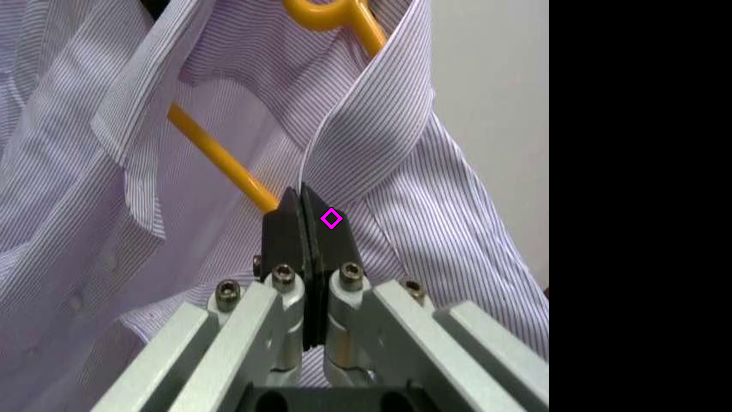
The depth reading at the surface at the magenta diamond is 113 mm.
